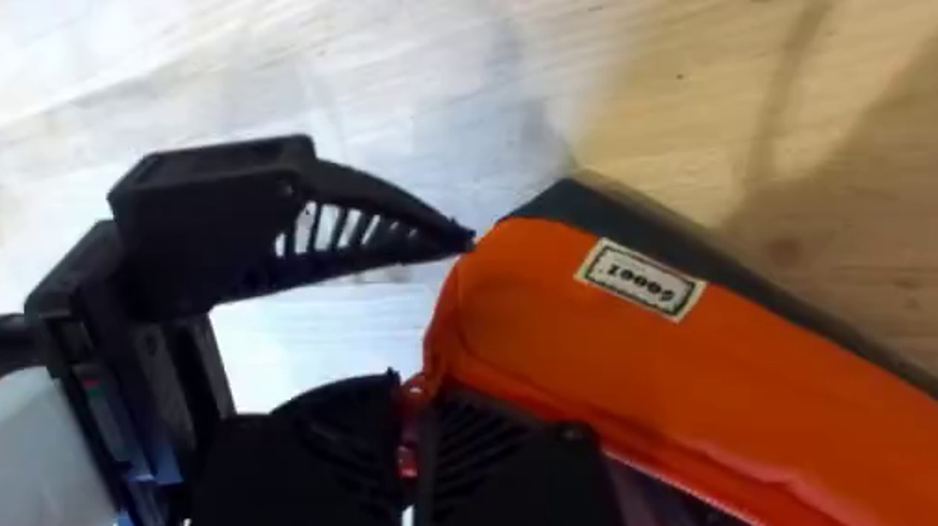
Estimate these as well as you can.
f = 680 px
the white label length estimate: 38 millimetres
